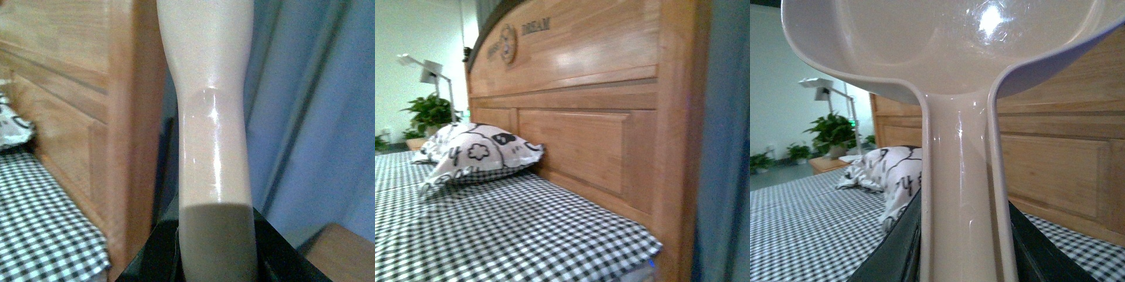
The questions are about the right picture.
- Does the spot at (1068, 99) appear deeper in the image than the pale pink plastic dustpan @ (943, 48)?
[A] Yes
[B] No
- A
- Does the spot at (1008, 89) appear deeper in the image than the spot at (1120, 123)?
[A] No
[B] Yes
- A
- Does the spot at (1081, 259) appear deeper in the image than the spot at (1054, 13)?
[A] No
[B] Yes
- B
- Does the spot at (979, 192) appear deeper in the image than the spot at (1046, 211)?
[A] Yes
[B] No
- B
- Next, the distance between the spot at (1046, 211) and the spot at (1068, 99).
[A] 16.8 cm
[B] 33.4 cm
- B
- Estimate, in the real 3D scene, the distance from the spot at (1054, 13) to the pale pink plastic dustpan @ (943, 48).
[A] 2.8 cm
[B] 7.8 cm
[C] 1.7 cm
[D] 4.7 cm
- B
- How much is the distance from the spot at (1081, 259) to the spot at (1008, 89)?
[A] 58.6 cm
[B] 27.4 cm
[C] 40.1 cm
- A
